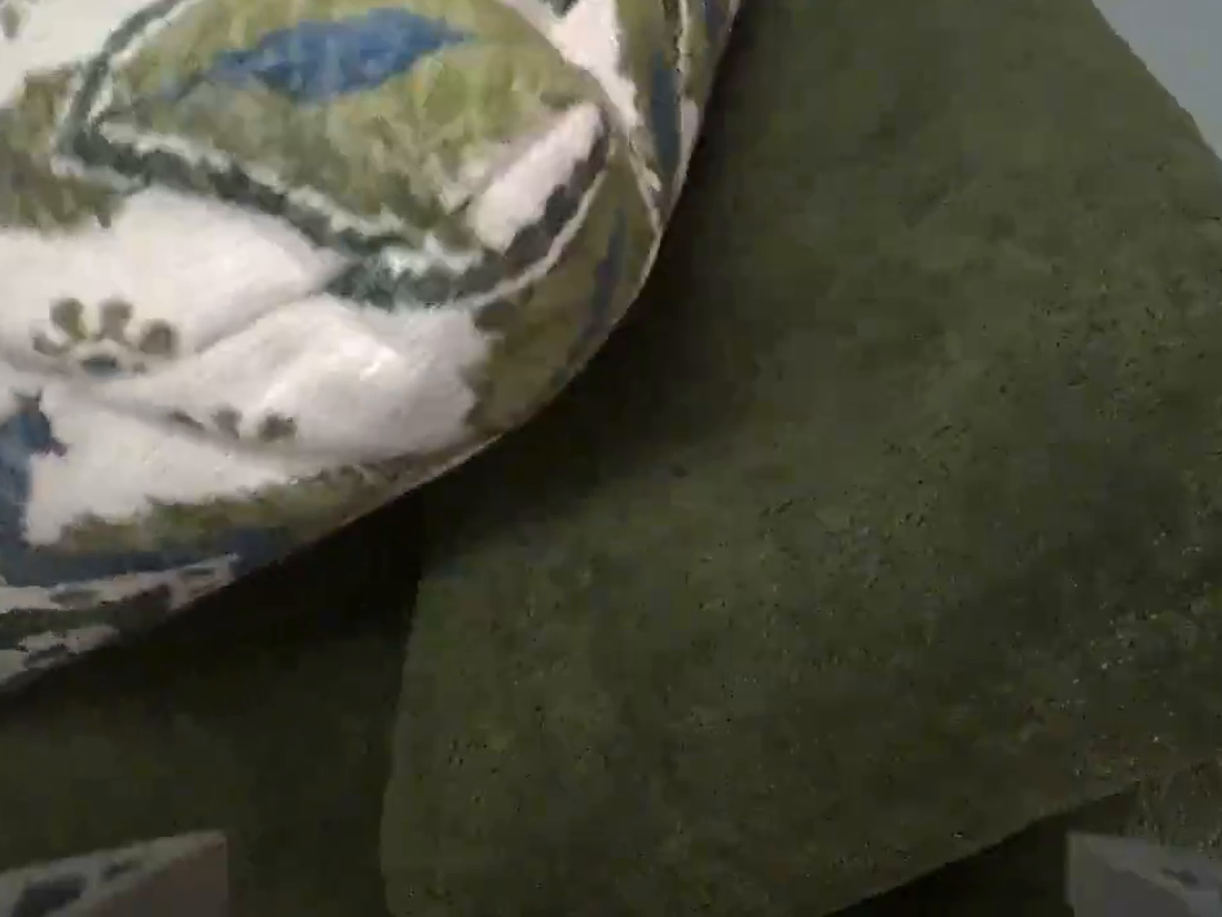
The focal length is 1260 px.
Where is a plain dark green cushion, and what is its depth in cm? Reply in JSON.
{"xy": [975, 486], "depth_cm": 26.4}
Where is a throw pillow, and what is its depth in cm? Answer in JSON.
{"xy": [238, 165], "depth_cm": 23.9}
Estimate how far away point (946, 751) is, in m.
0.281
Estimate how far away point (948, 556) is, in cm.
26.5
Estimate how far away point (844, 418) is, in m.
0.291
